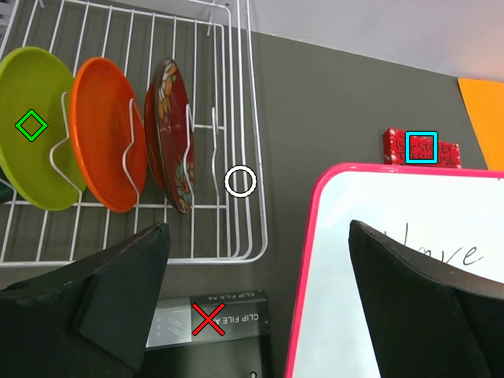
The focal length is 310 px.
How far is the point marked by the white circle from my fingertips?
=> 266 millimeters
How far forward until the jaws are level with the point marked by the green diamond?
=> 134 millimeters
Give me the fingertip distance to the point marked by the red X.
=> 220 millimeters
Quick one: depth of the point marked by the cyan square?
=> 498 millimeters
